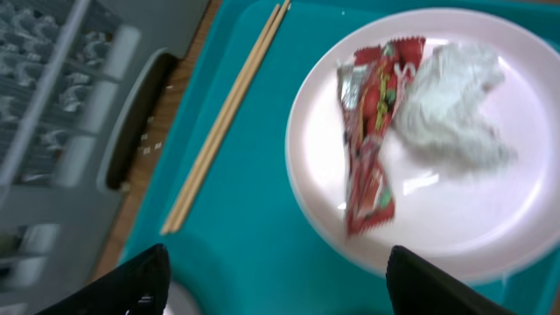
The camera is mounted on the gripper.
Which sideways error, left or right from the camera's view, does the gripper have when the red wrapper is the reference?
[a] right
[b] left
[b]

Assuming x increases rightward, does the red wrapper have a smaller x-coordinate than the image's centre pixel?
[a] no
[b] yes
[a]

